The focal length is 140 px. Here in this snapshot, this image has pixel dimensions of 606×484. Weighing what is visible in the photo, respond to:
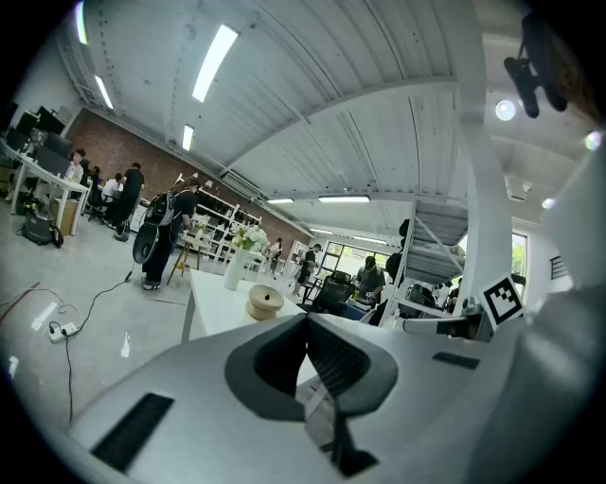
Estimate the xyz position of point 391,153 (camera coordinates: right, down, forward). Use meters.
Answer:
(1.297, -1.312, 1.691)

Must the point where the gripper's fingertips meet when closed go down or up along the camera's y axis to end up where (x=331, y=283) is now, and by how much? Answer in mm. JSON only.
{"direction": "down", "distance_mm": 574}

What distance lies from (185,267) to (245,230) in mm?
1942

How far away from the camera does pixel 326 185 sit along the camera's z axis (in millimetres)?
3253

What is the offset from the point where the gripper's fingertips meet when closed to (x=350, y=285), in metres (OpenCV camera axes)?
(0.699, 0.572, 1.892)

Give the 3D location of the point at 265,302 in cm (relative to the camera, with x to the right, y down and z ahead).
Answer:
(-14.9, 24.1, 53.6)

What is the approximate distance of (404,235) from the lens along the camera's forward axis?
128.1 centimetres

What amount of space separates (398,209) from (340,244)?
238.0 centimetres

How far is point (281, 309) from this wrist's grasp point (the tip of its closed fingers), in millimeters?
712

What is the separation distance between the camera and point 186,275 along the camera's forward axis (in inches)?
84.23

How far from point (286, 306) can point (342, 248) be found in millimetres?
4448

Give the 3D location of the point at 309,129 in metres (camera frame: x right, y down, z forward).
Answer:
(0.095, -1.739, 1.831)

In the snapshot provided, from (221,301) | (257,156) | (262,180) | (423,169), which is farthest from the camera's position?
(262,180)

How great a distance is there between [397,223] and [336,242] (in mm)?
2106

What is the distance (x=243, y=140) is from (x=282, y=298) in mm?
3240

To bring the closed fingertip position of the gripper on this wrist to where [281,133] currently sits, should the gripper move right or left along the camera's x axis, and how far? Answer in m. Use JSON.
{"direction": "left", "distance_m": 0.335}

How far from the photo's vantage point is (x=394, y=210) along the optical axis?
3045mm

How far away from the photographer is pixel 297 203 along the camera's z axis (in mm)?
4688

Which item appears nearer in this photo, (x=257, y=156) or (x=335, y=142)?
(x=335, y=142)

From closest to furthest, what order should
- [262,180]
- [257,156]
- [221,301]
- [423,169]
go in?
[221,301] → [423,169] → [257,156] → [262,180]

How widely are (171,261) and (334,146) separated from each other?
382.2 cm

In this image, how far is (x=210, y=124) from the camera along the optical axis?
2.111 m

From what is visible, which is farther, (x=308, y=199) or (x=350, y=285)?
(x=308, y=199)

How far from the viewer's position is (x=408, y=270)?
5.580 feet

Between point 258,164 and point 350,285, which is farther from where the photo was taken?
point 258,164

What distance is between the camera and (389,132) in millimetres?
1390

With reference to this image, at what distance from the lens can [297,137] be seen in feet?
6.824
